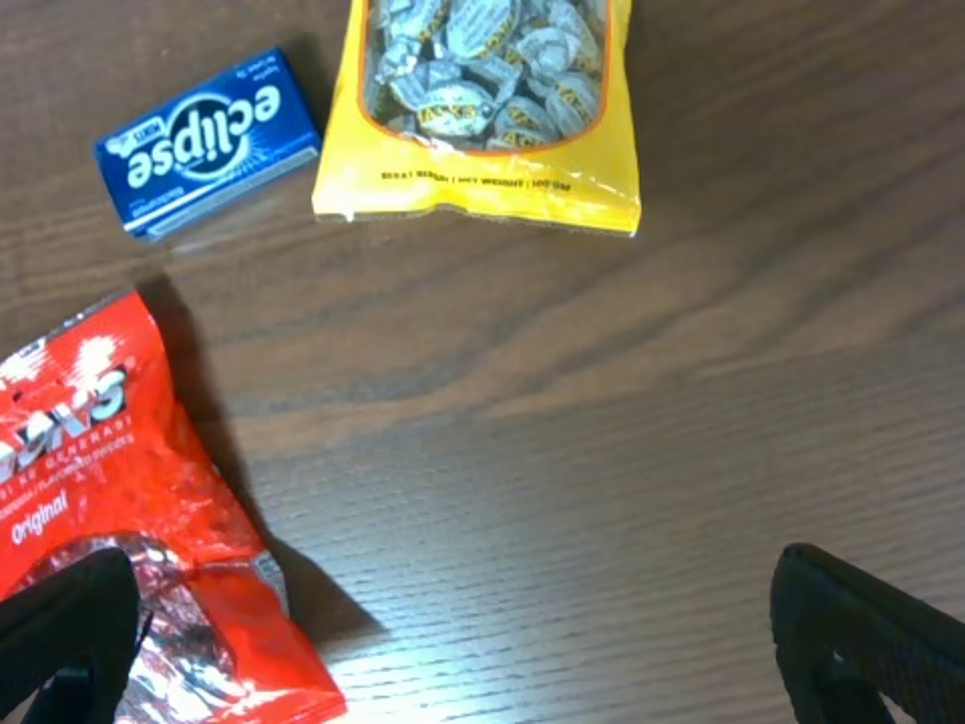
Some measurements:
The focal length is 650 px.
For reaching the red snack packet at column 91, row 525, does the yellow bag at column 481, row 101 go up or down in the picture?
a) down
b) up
a)
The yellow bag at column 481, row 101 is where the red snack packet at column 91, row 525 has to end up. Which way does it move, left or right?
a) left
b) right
b)
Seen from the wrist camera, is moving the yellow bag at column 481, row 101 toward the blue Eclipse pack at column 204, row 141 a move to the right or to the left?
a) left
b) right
a)
